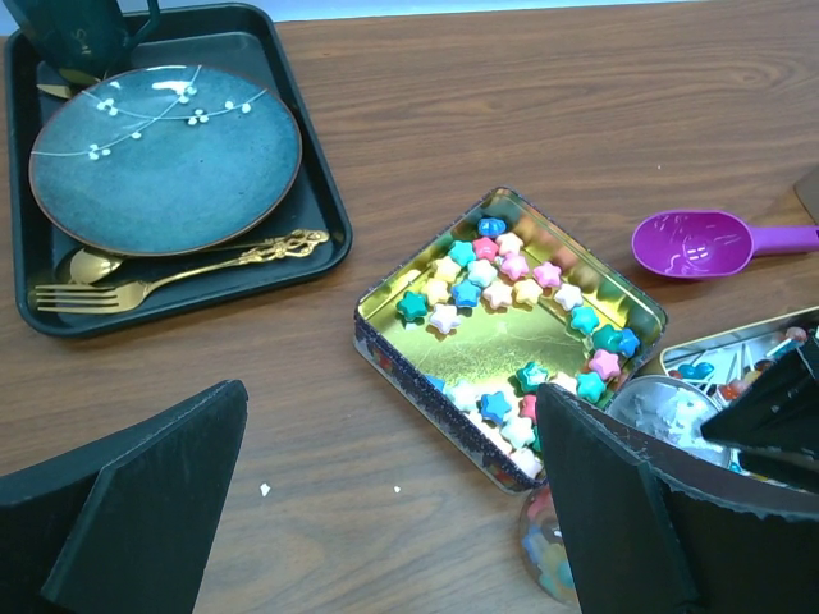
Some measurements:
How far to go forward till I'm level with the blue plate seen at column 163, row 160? about 30.3 cm
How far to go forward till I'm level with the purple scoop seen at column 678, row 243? about 25.4 cm
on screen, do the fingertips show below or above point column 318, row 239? below
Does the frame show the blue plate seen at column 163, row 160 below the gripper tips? no
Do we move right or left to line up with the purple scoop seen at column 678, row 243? right
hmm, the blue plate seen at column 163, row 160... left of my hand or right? left
